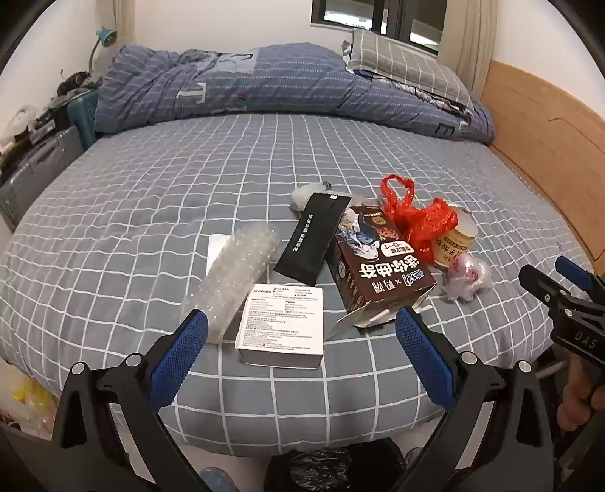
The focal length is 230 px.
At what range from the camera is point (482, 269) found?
23.7cm

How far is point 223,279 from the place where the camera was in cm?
20.8

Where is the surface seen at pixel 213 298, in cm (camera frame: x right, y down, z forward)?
(-7.5, 4.3, 18.9)

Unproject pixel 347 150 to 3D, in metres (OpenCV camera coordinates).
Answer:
(0.129, -0.264, 0.583)

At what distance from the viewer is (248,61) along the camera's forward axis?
67.0cm

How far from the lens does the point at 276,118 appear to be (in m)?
0.76

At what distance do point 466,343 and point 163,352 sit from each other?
1.016 ft

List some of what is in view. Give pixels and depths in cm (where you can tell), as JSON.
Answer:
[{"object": "white box", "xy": [282, 322], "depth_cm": 19.3}, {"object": "red plastic bag", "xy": [420, 220], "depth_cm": 26.9}, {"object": "crumpled clear bag", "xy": [467, 280]}, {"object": "yellow cup", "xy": [456, 238], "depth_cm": 27.0}, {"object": "brown carton", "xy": [378, 273], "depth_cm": 22.7}, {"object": "black bag", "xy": [321, 469]}]

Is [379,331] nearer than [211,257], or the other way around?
[379,331]

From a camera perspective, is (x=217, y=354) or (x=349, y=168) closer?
(x=217, y=354)

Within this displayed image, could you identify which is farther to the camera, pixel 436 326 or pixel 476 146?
pixel 476 146

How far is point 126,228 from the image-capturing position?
30.9 cm

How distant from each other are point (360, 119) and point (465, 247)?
774 mm

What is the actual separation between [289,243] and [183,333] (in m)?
0.22

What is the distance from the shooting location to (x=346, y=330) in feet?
0.74

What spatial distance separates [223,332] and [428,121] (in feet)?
3.56

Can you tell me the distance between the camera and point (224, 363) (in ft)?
0.64

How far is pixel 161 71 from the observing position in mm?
636
